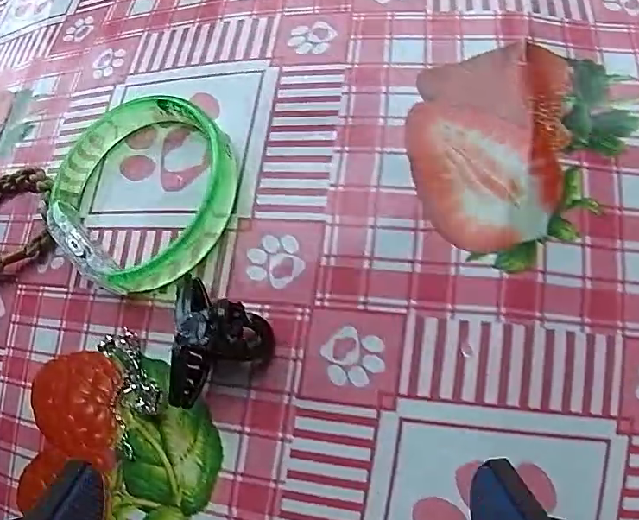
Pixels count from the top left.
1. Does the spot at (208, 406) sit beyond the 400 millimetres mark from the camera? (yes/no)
No
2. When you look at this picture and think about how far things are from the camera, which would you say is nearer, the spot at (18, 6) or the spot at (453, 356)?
The spot at (453, 356)
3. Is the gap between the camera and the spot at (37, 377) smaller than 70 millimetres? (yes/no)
No
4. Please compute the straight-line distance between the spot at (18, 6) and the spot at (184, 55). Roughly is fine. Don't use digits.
One hundred sixty-four millimetres
